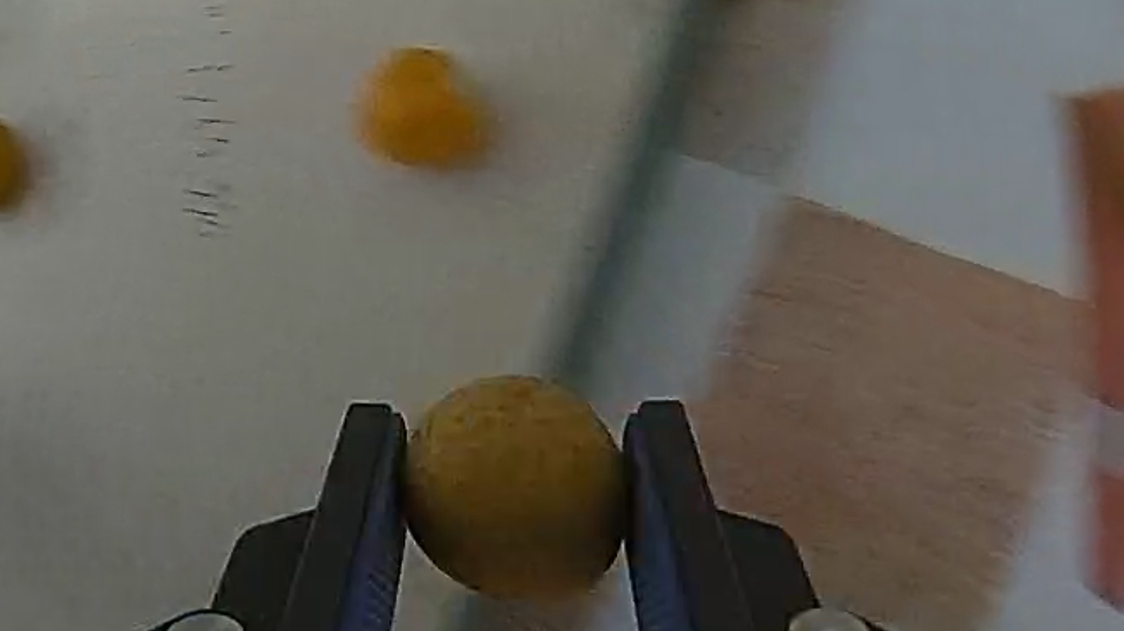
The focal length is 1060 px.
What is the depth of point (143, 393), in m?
0.208
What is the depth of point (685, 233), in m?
0.193
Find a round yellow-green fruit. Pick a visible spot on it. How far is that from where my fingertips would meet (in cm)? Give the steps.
Where the fingertips would meet: pixel (516, 464), depth ≈ 12.9 cm
Round yellow-green fruit: pixel (511, 492), depth ≈ 10.8 cm
Forward = object depth - fingertip depth = 10.8 - 12.9 = -2.1 cm
Right of the fingertips ≈ -0.1 cm
Down from the fingertips ≈ -0.3 cm
Total distance = √(forward² + right² + down²) = √((-2.1)² + (-0.1)² + (-0.3)²) = 2.1 cm
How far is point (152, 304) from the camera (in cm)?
21.4
